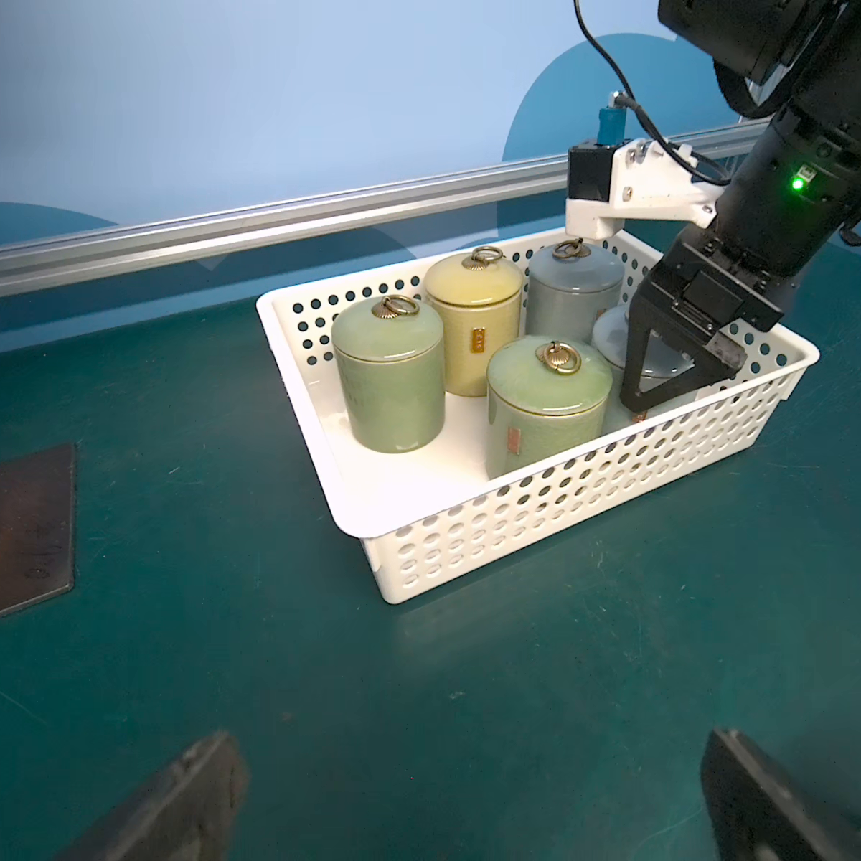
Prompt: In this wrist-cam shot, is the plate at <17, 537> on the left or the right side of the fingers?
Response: Left, no doubt.

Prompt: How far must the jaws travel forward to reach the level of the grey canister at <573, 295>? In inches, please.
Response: I'd say 13.2 in.

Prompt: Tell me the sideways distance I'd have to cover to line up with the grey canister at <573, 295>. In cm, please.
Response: It comes to 7.9 cm to the right.

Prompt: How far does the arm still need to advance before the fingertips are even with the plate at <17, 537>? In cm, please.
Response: About 20.1 cm, forward only.

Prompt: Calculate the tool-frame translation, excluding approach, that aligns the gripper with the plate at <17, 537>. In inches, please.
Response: Move 11.7 in to the left and 3.6 in down.

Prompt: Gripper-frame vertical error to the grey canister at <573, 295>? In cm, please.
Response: It's 3.0 cm up in the gripper's frame.

